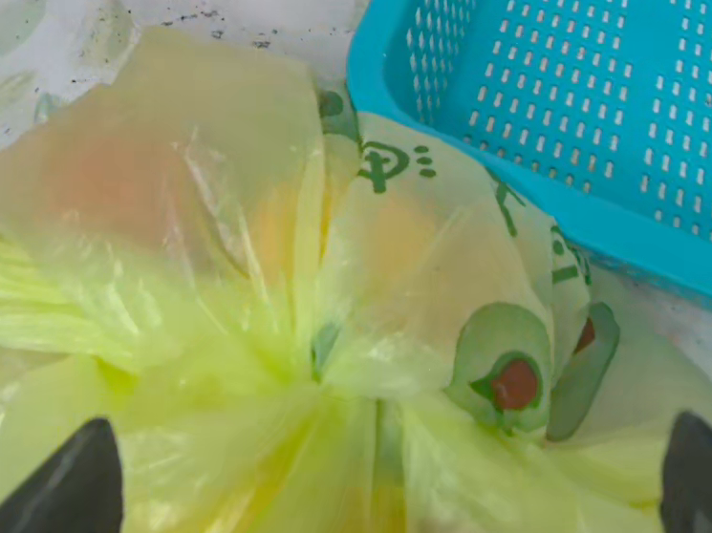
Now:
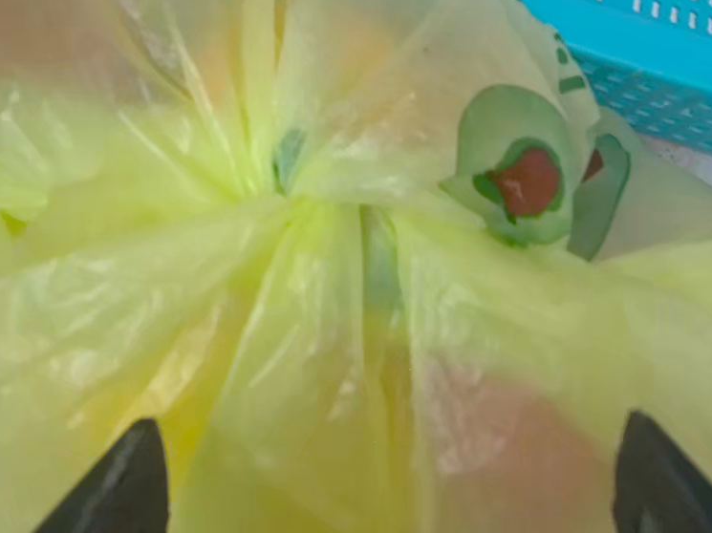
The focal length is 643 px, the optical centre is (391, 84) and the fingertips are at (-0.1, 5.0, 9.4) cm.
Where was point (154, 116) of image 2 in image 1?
[222, 300]
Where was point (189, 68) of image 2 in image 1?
[252, 258]
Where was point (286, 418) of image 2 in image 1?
out of view
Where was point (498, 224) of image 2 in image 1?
[487, 418]
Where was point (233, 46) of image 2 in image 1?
[287, 237]
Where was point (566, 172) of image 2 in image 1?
[544, 378]
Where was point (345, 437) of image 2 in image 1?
out of view
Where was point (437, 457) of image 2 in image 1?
out of view
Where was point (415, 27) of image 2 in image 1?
[431, 241]
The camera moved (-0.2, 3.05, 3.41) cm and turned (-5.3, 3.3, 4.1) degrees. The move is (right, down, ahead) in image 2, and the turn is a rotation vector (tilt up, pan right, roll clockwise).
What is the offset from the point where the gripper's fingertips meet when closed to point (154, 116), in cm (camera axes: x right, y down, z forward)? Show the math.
Match in image 1: (222, 300)
Lens distortion: small, but non-square pixels can throw off triangulation
Depth ≈ 11.6 cm
Right of the camera = (x - centre x) × depth / focal length = (154 - 391) × 11.6 / 643 = -4.3 cm
Down from the camera = (y - centre y) × depth / focal length = (116 - 84) × 11.6 / 643 = 0.6 cm
From the fingertips = (right, down, depth) - fingertips = (-4.3, 0.6, 11.6) - (-0.1, 5.0, 9.4) = (-4.2, -4.4, 2.2) cm
Would the fingertips close on that exact spot? no
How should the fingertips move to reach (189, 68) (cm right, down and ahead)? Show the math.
Match in image 1: (252, 258)
Lens distortion: small, but non-square pixels can throw off triangulation
Depth ≈ 11.9 cm
Right of the camera = (x - centre x) × depth / focal length = (189 - 391) × 11.9 / 643 = -3.7 cm
Down from the camera = (y - centre y) × depth / focal length = (68 - 84) × 11.9 / 643 = -0.3 cm
From the fingertips = (right, down, depth) - fingertips = (-3.7, -0.3, 11.9) - (-0.1, 5.0, 9.4) = (-3.6, -5.3, 2.5) cm
Would the fingertips close on that exact spot? no
